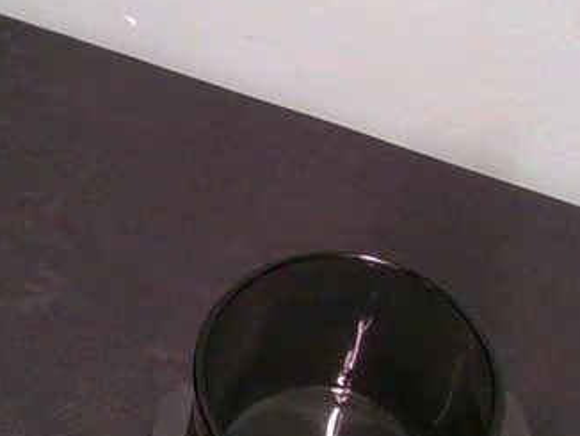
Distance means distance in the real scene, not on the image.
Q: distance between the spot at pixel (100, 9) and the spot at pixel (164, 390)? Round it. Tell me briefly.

About 8 inches.

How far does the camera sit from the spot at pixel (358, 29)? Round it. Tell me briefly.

Maybe 11 inches.

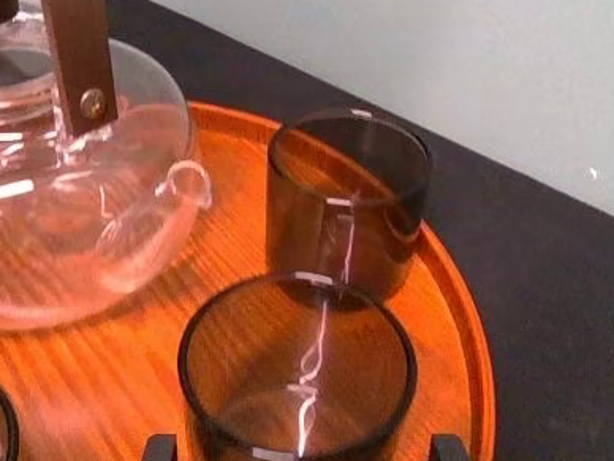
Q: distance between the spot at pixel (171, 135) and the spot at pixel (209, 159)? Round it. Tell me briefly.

About 4 inches.

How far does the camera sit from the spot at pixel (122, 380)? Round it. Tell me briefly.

Maybe 9 inches.

